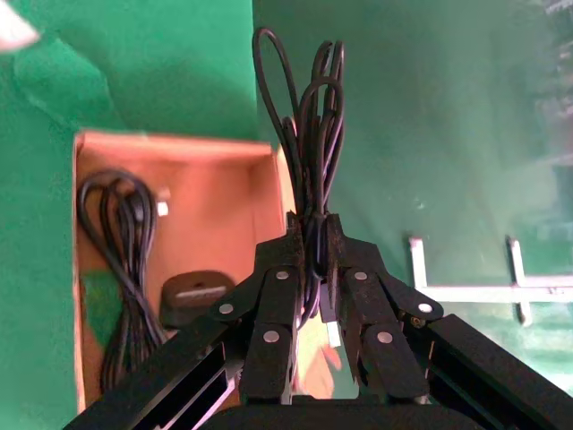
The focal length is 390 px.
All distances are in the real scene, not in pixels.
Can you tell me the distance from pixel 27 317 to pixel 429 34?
236.0cm

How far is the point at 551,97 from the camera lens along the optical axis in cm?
288.6

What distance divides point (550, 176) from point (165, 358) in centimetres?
319.8

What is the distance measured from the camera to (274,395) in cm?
7.3

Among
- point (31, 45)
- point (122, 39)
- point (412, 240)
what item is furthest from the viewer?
point (412, 240)

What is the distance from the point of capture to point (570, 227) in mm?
2721

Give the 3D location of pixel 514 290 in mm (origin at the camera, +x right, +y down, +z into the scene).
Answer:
(1275, 424, 2162)

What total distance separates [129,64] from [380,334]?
385mm

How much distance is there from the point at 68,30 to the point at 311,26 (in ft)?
4.741

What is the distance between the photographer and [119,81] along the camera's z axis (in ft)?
1.229

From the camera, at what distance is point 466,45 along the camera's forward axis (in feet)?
7.795

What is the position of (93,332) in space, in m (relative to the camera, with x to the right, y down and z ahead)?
(-0.162, 0.099, 0.325)

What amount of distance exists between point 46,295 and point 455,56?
8.185 feet

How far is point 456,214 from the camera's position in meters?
2.015

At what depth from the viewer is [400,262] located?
1.713 m

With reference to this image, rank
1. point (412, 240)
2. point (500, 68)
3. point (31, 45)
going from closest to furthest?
1. point (31, 45)
2. point (412, 240)
3. point (500, 68)

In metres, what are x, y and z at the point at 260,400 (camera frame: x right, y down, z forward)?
(-0.005, 0.035, 0.073)

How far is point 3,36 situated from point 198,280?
26.6 centimetres

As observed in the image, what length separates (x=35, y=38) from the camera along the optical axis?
0.338m

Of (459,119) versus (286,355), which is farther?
(459,119)

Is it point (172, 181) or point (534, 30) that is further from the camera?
point (534, 30)

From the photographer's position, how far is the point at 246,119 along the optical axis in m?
0.454
